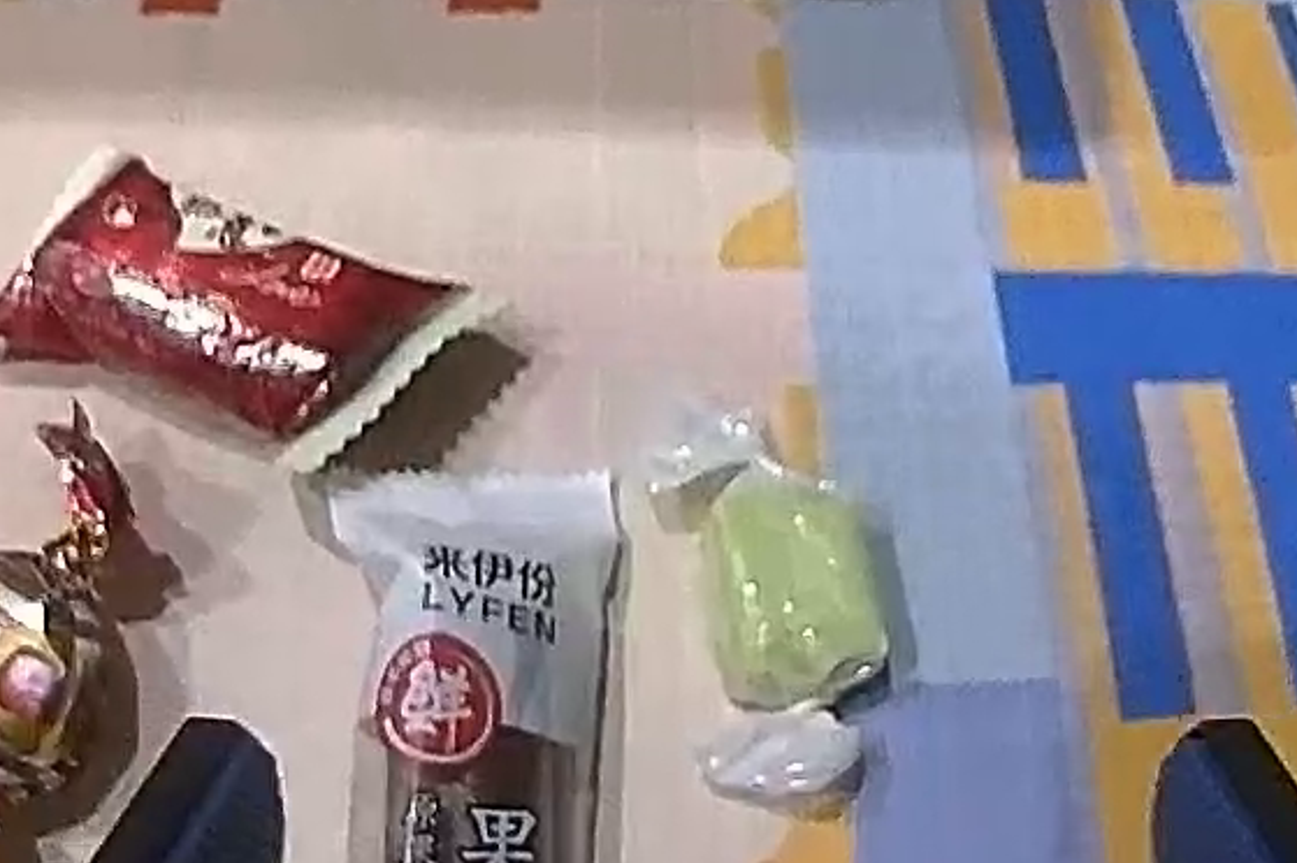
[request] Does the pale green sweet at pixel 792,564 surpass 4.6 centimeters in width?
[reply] nope
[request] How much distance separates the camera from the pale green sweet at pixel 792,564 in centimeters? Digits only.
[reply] 15.8
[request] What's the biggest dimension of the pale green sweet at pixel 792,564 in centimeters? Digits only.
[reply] 2.7
